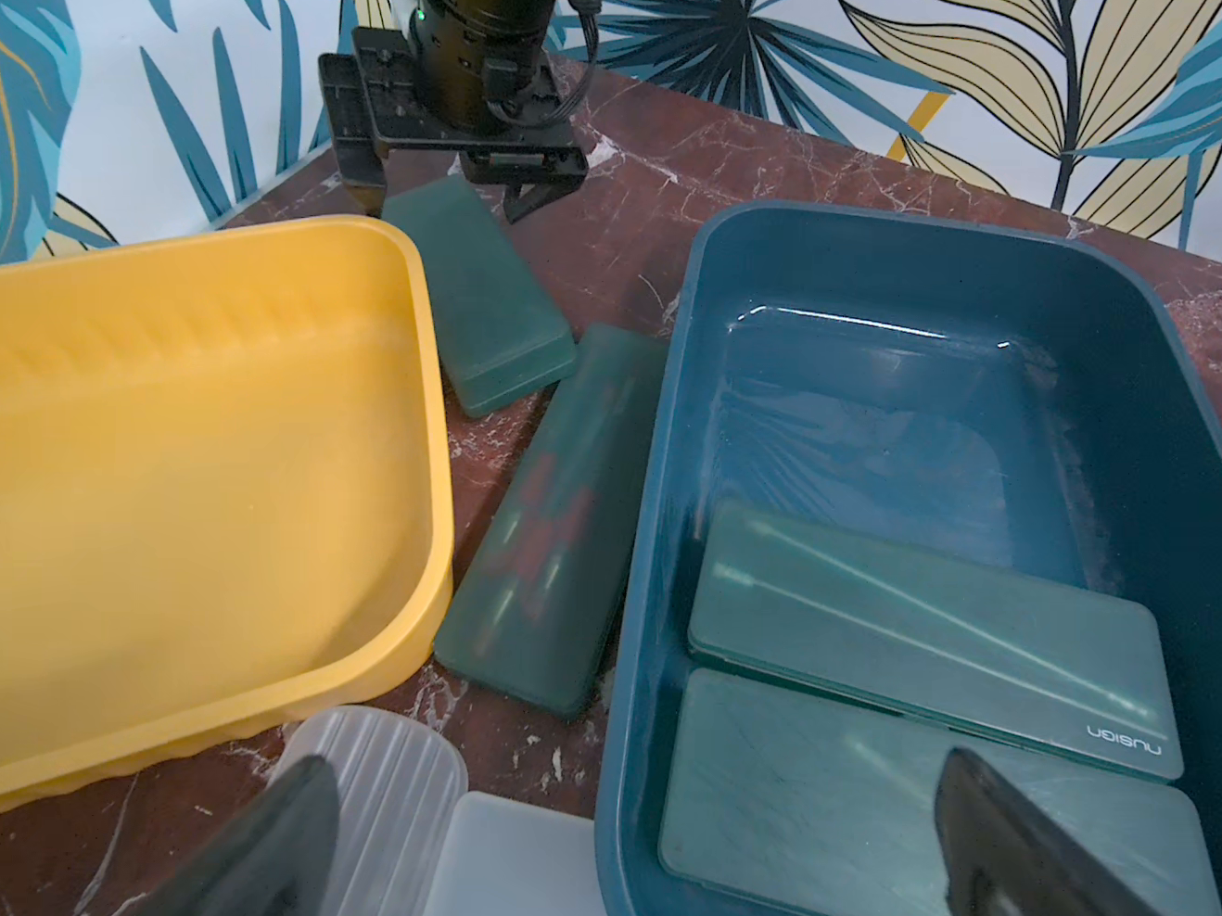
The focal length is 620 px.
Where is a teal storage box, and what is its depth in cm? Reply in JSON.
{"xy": [1021, 659], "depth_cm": 26.4}
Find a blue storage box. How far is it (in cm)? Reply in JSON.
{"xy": [935, 385], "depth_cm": 38.2}
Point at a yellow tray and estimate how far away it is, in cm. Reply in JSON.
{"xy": [100, 524], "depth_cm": 31.7}
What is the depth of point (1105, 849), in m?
0.226
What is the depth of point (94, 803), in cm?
25.5
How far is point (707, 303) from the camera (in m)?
0.367
